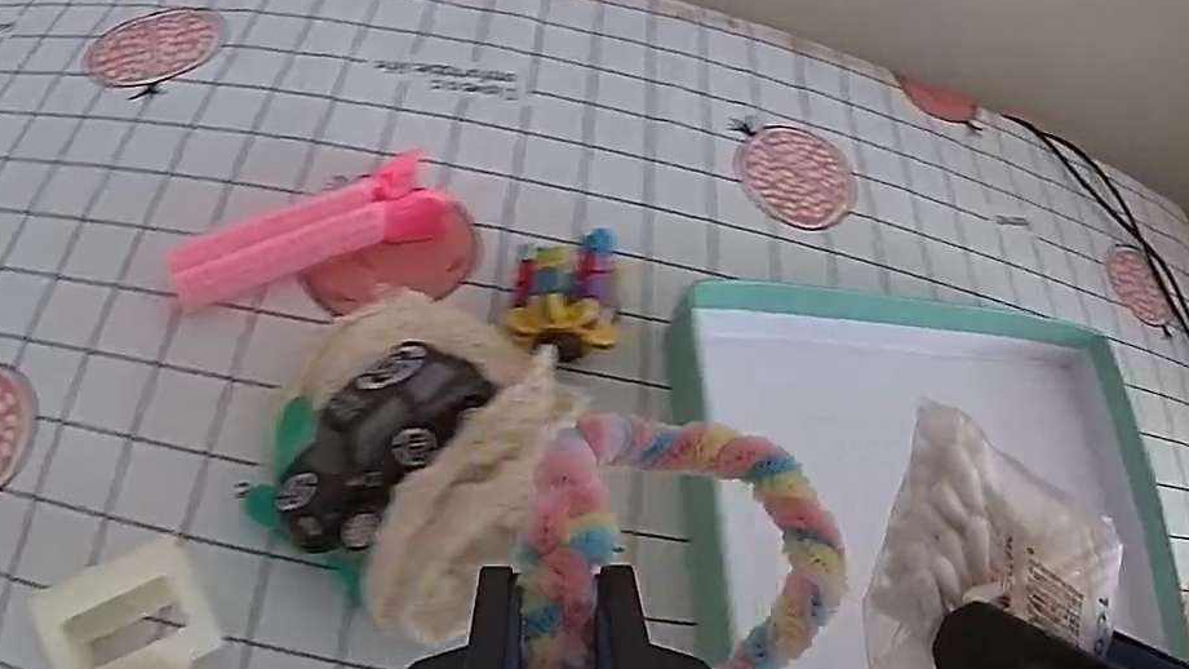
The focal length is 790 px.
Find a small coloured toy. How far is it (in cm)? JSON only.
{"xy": [566, 302], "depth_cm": 28.0}
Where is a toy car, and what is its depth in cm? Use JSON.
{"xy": [382, 438], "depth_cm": 21.1}
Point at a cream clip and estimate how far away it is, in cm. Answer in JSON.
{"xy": [131, 638], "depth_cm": 21.5}
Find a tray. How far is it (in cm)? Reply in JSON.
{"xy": [1113, 408], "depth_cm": 30.7}
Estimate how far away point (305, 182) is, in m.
0.315
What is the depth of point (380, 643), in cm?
23.6
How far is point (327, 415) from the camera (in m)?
0.223
